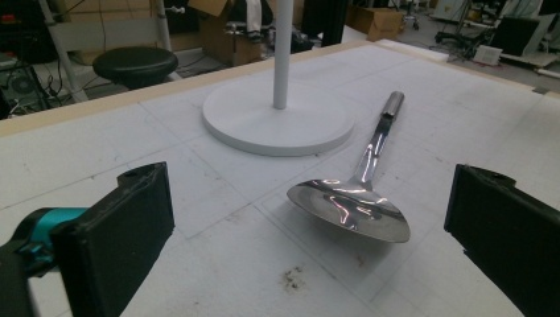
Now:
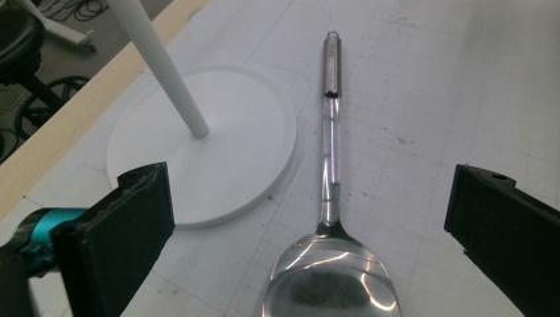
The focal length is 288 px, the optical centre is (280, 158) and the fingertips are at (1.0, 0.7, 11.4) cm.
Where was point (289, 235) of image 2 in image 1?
[324, 178]
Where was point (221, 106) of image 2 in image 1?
[299, 100]
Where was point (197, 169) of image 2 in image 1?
[267, 122]
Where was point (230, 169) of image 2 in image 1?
[292, 129]
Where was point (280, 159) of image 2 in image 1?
[332, 135]
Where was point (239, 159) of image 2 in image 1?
[301, 126]
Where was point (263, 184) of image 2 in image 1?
[312, 142]
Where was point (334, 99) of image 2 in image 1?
[389, 120]
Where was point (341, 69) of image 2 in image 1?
[400, 109]
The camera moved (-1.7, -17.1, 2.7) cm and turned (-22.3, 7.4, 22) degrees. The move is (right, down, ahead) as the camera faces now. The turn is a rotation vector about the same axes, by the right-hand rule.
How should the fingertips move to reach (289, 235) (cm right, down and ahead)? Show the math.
Same point in image 1: (324, 178)
Lens distortion: small
Without the rotation = (324, 178) rotated by (22.3, -7.4, -22) degrees = (271, 54)
Parallax in y = 54 - 235 = -181 px
Pixels from centre = 54 - 158 = -104 px
Depth = (focal length * move down - pixels from centre * move ahead) / parallax = (288 * (-17.1) - (-104) * 2.7) / (-181) = (-4924.8 - (-280.8)) / (-181) = -4644 / (-181) = 25.7 cm
Right of the camera = (x - centre x) * depth / focal length = (289 - 280) * 25.7 / 288 = 0.8 cm
Down from the camera = (y - centre y) * depth / focal length = (235 - 158) * 25.7 / 288 = 6.9 cm
Offset = (right, down, depth) - fingertips = (0.8, 6.9, 25.7) - (1.0, 0.7, 11.4) = (-0.2, 6.2, 14.3) cm
Is that point where the fingertips would close? no
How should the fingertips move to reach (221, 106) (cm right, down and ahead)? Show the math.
Same point in image 1: (299, 100)
Lens distortion: small
Without the rotation = (299, 100) rotated by (22.3, -7.4, -22) degrees = (211, -28)
Parallax in y = -28 - 106 = -134 px
Pixels from centre = -28 - 158 = -186 px
Depth = (focal length * move down - pixels from centre * move ahead) / parallax = (288 * (-17.1) - (-186) * 2.7) / (-134) = (-4924.8 - (-502.2)) / (-134) = -4422.6 / (-134) = 33.0 cm
Right of the camera = (x - centre x) * depth / focal length = (221 - 280) * 33.0 / 288 = -6.8 cm
Down from the camera = (y - centre y) * depth / focal length = (106 - 158) * 33.0 / 288 = -6.0 cm
Offset = (right, down, depth) - fingertips = (-6.8, -6.0, 33.0) - (1.0, 0.7, 11.4) = (-7.8, -6.7, 21.6) cm
Is that point where the fingertips would close? no
